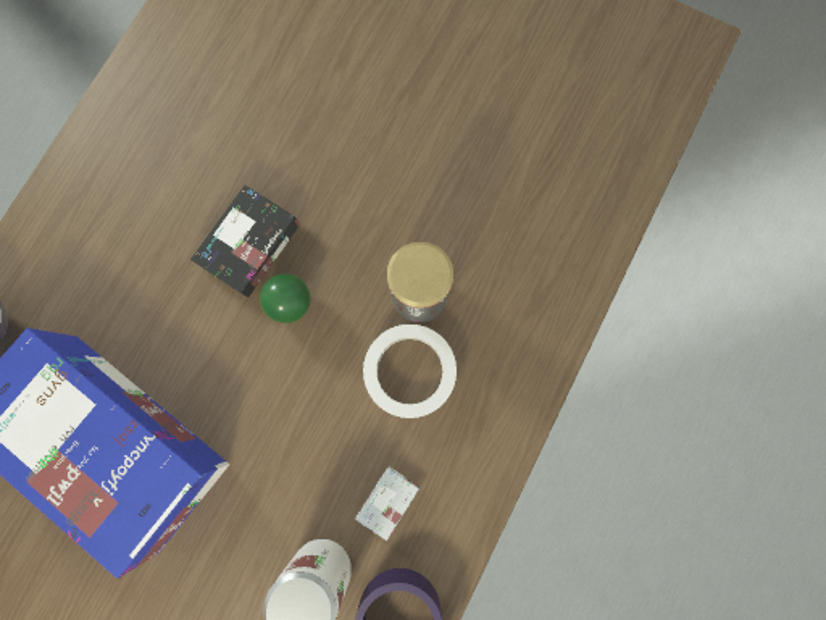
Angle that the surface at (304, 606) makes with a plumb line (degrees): 90
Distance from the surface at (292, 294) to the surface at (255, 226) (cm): 10.2
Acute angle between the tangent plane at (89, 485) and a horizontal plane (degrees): 0
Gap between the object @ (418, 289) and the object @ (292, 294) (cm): 9.3
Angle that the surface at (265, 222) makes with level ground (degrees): 0
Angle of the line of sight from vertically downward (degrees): 9
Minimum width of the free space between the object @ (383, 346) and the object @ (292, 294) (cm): 8.3
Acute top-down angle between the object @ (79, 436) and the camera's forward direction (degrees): 50
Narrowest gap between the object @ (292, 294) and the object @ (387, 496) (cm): 19.5
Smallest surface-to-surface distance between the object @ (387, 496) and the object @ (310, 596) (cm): 3.5
